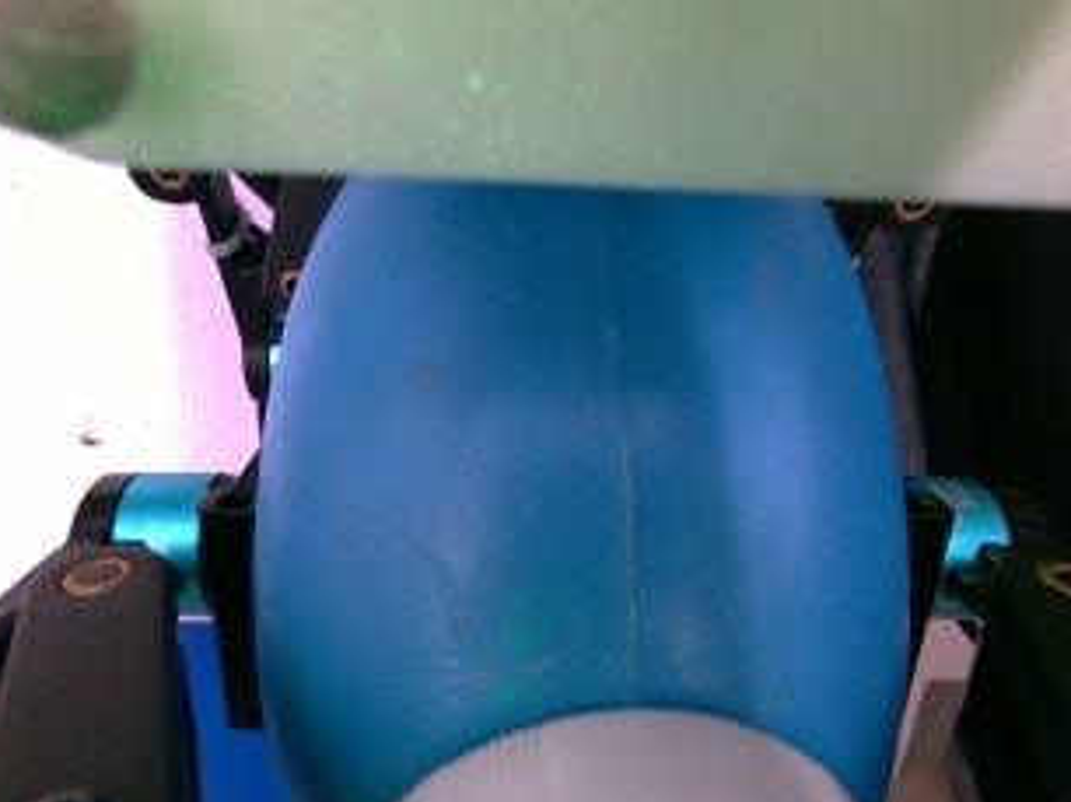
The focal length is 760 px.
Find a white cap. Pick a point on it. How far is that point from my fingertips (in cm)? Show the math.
Where the fingertips would meet: at (537, 471), depth ≈ 11.4 cm
White cap: at (624, 775), depth ≈ 5.5 cm
Ahead = object depth − fingertip depth = 5.5 − 11.4 = -5.9 cm
Right of the fingertips ≈ 0.1 cm
Down from the fingertips ≈ 1.8 cm
Straight-line distance = √(ahead² + right² + down²) = √((-5.9)² + 0.1² + 1.8²) = 6.2 cm
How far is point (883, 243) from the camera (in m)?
0.360
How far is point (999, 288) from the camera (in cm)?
32.2
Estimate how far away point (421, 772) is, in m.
0.062
